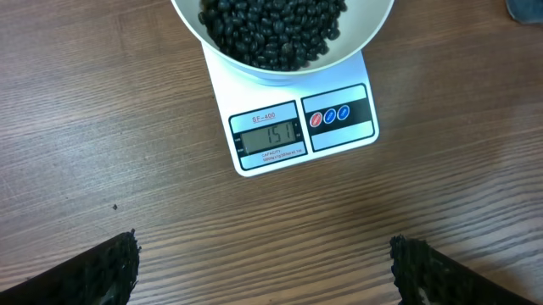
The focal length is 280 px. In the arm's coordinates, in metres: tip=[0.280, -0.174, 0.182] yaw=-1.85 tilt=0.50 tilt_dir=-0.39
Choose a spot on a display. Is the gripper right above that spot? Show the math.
Display: pixel (272, 135)
Where the gripper would land: (259, 192)
Gap right in the image ≈ 0.012 m
Gap up in the image ≈ 0.057 m
Image right, in the arm's axes = (cos(yaw), sin(yaw)) = (cos(-1.85), sin(-1.85)) = (-0.276, -0.961)
Image up, in the arm's axes = (-sin(yaw), cos(yaw)) = (0.961, -0.276)
Move = gap right × image right + gap up × image up = 0.012 × (-0.276, -0.961) + 0.057 × (0.961, -0.276) = (0.051, -0.027) m
Target = tip + move = (0.280, -0.174) + (0.051, -0.027) = (0.331, -0.201) m
Length of the move = √(0.051² + (-0.027)²) = 0.058 m
Lined up (within 0.02 m)? 0.058 ≥ 0.02, so no
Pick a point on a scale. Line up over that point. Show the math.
Scale: pixel (293, 123)
Where the gripper would land: (259, 192)
Gap right in the image ≈ 0.032 m
Gap up in the image ≈ 0.070 m
Image right, in the arm's axes = (cos(yaw), sin(yaw)) = (cos(-1.85), sin(-1.85)) = (-0.276, -0.961)
Image up, in the arm's axes = (-sin(yaw), cos(yaw)) = (0.961, -0.276)
Move = gap right × image right + gap up × image up = 0.032 × (-0.276, -0.961) + 0.070 × (0.961, -0.276) = (0.058, -0.050) m
Target = tip + move = (0.280, -0.174) + (0.058, -0.050) = (0.338, -0.224) m
Length of the move = √(0.058² + (-0.050)²) = 0.077 m
Lined up before the move (within 0.02 m)? 0.077 ≥ 0.02, so no
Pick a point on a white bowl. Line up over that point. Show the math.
White bowl: pixel (362, 19)
Where the gripper would land: (259, 192)
Gap right in the image ≈ 0.079 m
Gap up in the image ≈ 0.146 m
Image right, in the arm's axes = (cos(yaw), sin(yaw)) = (cos(-1.85), sin(-1.85)) = (-0.276, -0.961)
Image up, in the arm's axes = (-sin(yaw), cos(yaw)) = (0.961, -0.276)
Move = gap right × image right + gap up × image up = 0.079 × (-0.276, -0.961) + 0.146 × (0.961, -0.276) = (0.119, -0.116) m
Target = tip + move = (0.280, -0.174) + (0.119, -0.116) = (0.399, -0.290) m
Length of the move = √(0.119² + (-0.116)²) = 0.166 m
Lined up before the move (within 0.02 m)? 0.166 ≥ 0.02, so no
